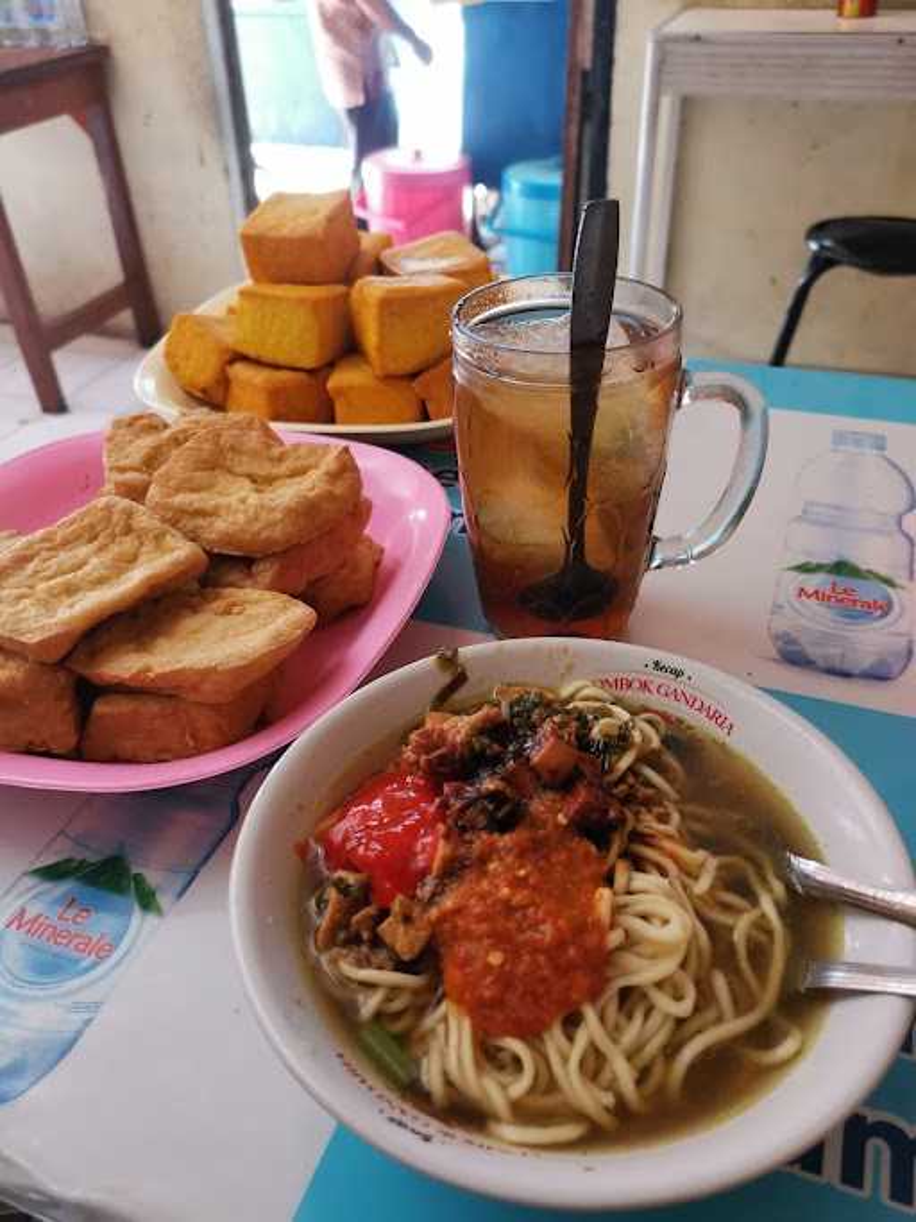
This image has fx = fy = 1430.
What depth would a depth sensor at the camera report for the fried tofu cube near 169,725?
50.7cm
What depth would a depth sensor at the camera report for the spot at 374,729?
47.8cm
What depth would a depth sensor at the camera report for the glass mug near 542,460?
53.4cm
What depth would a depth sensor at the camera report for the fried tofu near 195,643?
52.0cm
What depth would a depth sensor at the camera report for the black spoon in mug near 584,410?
51.4cm
